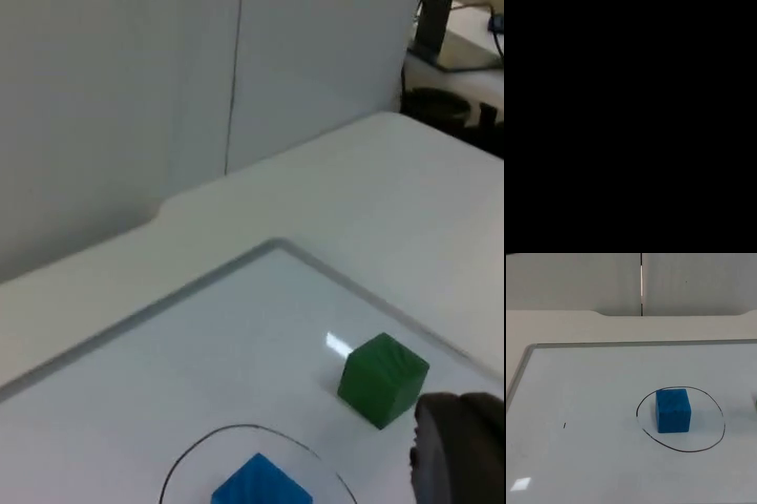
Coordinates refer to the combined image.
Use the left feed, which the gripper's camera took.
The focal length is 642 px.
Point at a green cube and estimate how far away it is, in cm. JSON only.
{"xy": [382, 381], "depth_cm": 53.1}
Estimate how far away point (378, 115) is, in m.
1.093
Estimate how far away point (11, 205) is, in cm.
66.5
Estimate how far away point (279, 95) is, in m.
0.884
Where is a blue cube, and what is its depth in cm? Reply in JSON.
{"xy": [261, 486], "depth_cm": 43.7}
